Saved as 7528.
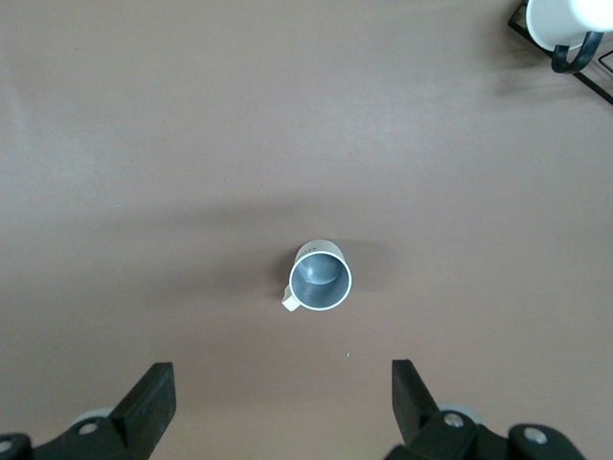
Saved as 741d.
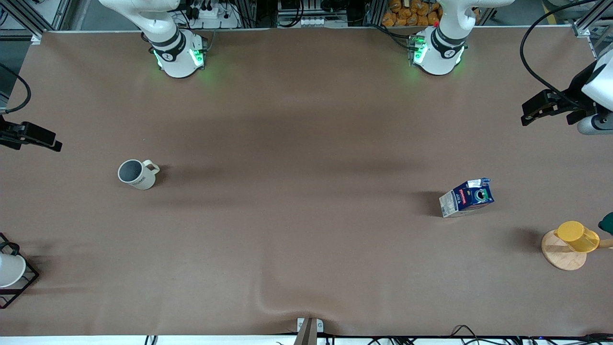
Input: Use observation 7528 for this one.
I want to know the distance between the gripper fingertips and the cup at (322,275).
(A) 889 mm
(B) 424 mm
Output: (B)
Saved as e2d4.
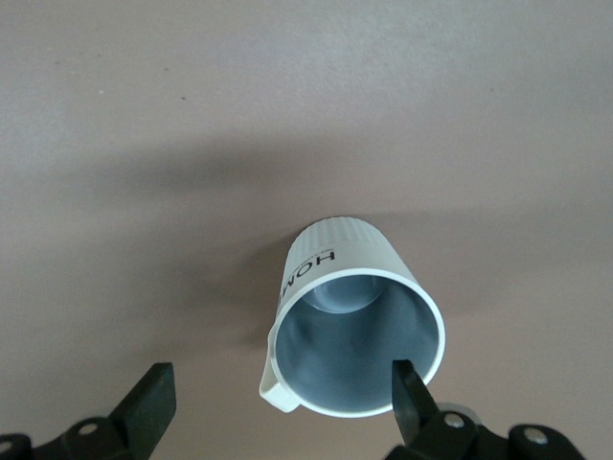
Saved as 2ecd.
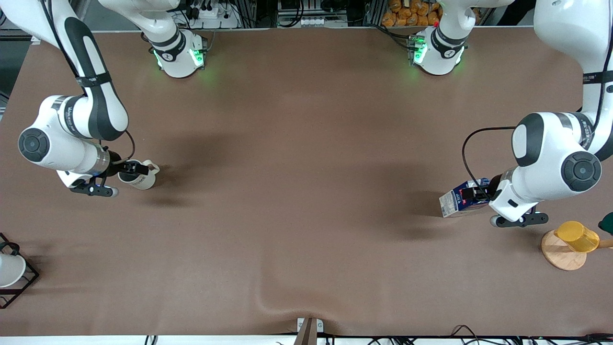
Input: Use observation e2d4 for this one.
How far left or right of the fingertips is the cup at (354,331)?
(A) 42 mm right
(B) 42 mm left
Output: (A)
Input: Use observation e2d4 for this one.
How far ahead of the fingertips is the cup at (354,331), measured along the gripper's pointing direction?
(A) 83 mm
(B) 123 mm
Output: (A)
